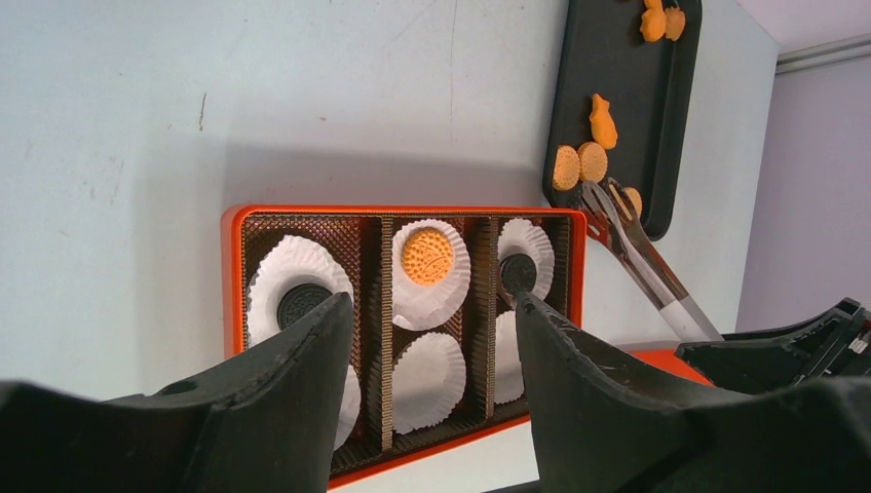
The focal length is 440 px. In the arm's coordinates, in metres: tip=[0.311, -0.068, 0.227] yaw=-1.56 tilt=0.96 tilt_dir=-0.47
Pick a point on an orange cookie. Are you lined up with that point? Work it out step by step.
Orange cookie: at (427, 251)
Where the gripper would land if it went straight down: (281, 258)
Error right in the image: about 0.123 m
Error up in the image: about 0.000 m
Image right, in the arm's axes = (cos(yaw), sin(yaw)) = (cos(-1.56), sin(-1.56)) = (0.011, -1.000)
Image up, in the arm's axes = (-sin(yaw), cos(yaw)) = (1.000, 0.011)
Move = error right * image right + error up * image up = 0.123 * (0.011, -1.000) + 0.000 * (1.000, 0.011) = (0.001, -0.123) m
Target = tip + move = (0.311, -0.068) + (0.001, -0.123) = (0.312, -0.191) m
Length of the move = sqrt(0.001^2 + (-0.123)^2) = 0.123 m
Lined up (within 0.02 m)? 0.123 >= 0.02, so no
